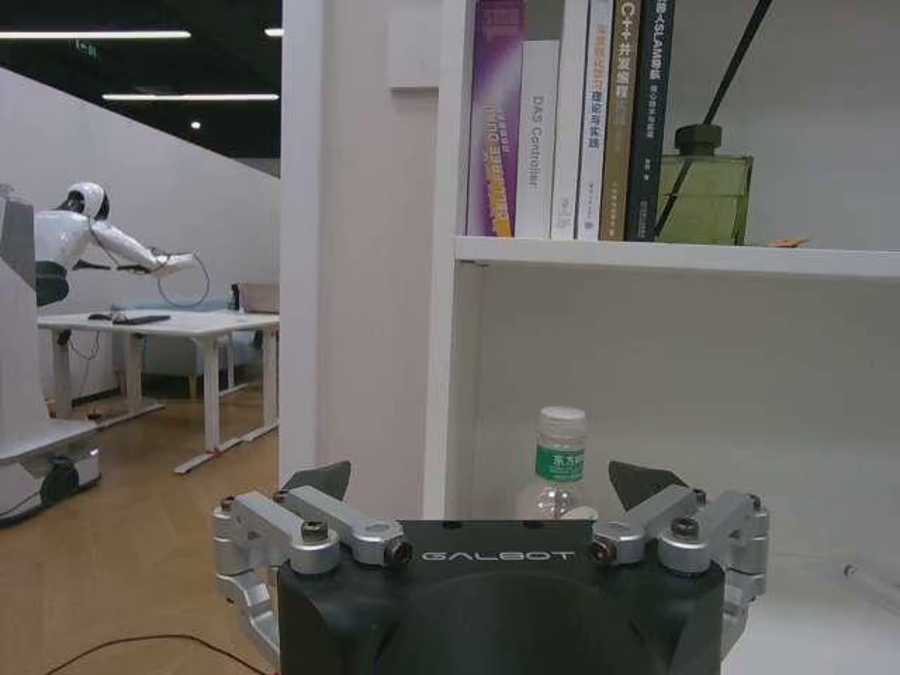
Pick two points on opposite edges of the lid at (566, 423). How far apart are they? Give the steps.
Actual size ≈ 3.8 cm
Edges: (539, 423), (585, 423)
Size in pixels = 585 - 539 = 46 px
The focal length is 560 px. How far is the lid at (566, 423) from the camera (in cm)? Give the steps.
Distance = focal length × actual size / size in pixels = 560 × 3.8 / 46 = 46.3 cm
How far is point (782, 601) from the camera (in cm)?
56.2
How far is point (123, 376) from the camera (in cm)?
417.2
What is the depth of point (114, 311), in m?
3.331
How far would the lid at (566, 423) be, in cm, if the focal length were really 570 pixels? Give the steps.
Distance = focal length × actual size / size in pixels = 570 × 3.8 / 46 = 47.1 cm
